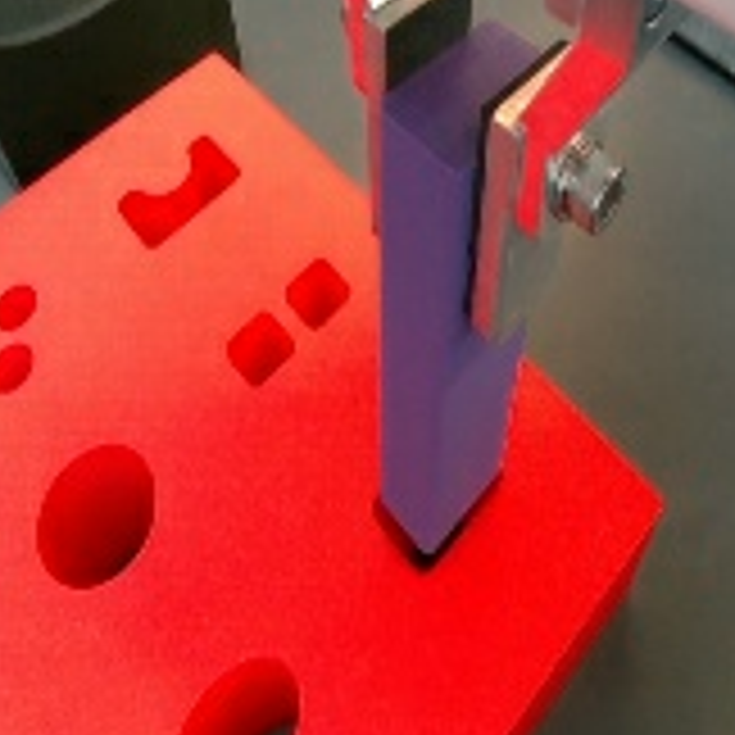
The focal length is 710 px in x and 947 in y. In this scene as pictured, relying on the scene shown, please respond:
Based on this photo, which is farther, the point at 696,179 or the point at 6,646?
the point at 696,179

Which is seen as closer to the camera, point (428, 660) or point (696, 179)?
point (428, 660)

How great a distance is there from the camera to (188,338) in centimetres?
24.0

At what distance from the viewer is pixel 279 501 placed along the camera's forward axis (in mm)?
211

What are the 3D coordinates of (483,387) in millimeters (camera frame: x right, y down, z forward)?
(27, 4, 164)

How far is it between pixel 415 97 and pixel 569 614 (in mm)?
116

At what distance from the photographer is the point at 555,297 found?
0.298 meters

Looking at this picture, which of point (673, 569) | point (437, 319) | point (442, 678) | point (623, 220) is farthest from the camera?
point (623, 220)

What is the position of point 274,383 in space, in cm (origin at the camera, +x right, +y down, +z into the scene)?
(-2.9, 0.4, 22.9)

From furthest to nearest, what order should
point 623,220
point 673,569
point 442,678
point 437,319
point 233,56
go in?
point 233,56
point 623,220
point 673,569
point 442,678
point 437,319

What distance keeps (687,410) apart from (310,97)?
215 mm

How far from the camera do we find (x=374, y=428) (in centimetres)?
21.8

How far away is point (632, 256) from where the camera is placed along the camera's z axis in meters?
0.305

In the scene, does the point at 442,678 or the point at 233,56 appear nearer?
the point at 442,678

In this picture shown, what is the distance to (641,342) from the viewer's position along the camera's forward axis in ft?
0.932

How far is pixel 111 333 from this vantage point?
244 mm

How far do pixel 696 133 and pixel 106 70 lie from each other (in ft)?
0.908

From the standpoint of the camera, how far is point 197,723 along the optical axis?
19.0cm

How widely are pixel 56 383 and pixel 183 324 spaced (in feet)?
0.139

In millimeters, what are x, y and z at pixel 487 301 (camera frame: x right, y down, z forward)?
(22, -9, 128)

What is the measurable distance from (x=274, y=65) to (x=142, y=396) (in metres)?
0.196

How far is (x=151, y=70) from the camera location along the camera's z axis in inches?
13.63

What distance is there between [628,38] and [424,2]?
0.046 m
